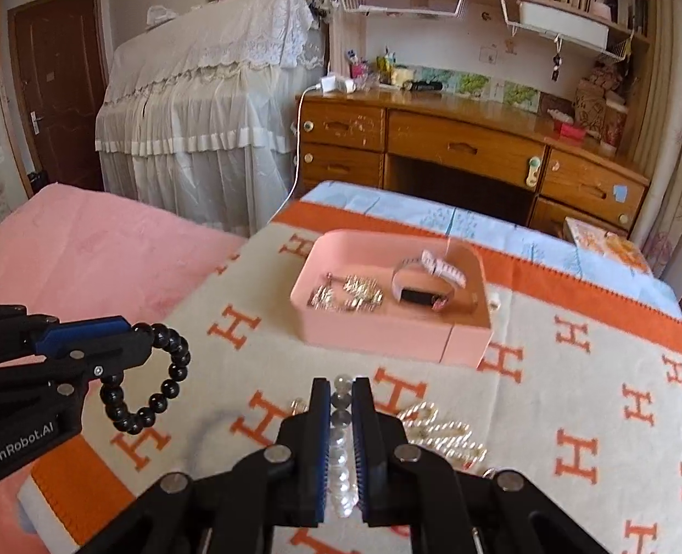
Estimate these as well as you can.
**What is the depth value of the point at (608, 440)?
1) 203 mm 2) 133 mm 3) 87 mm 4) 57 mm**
1)

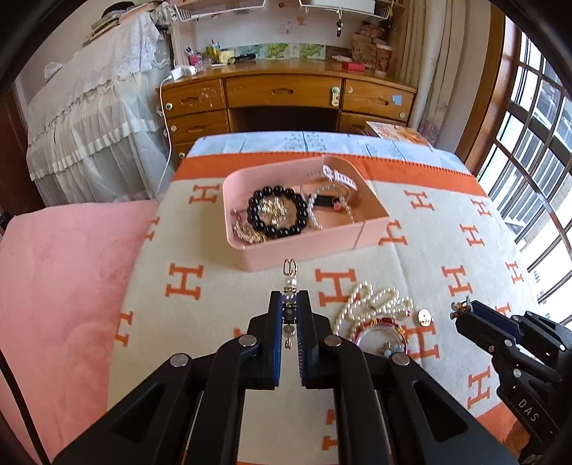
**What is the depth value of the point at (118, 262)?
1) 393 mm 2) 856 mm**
1)

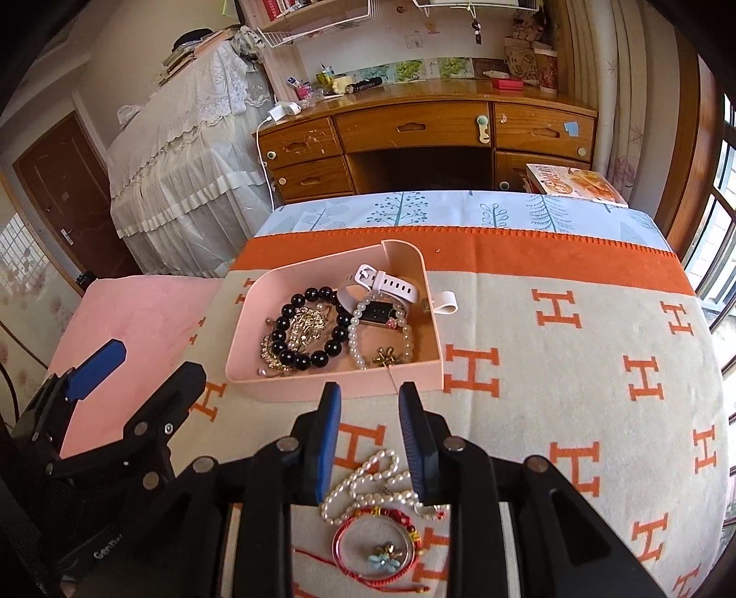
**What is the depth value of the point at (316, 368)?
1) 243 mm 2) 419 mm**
1)

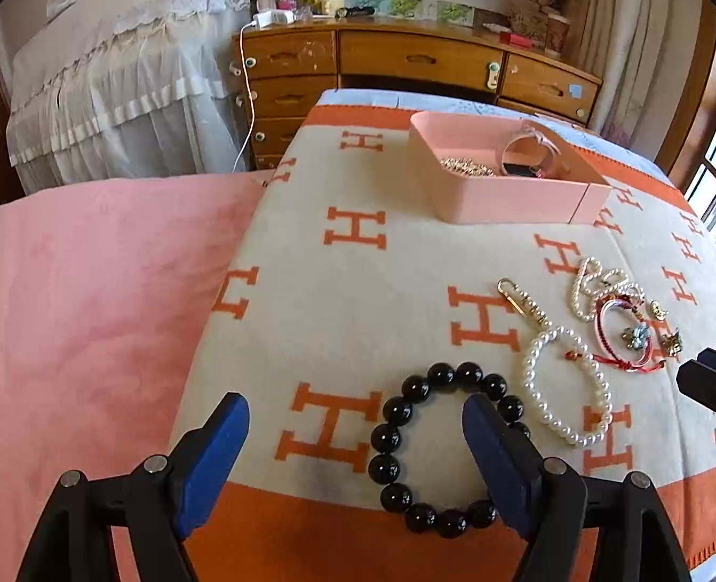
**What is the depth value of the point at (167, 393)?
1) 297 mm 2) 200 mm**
1)

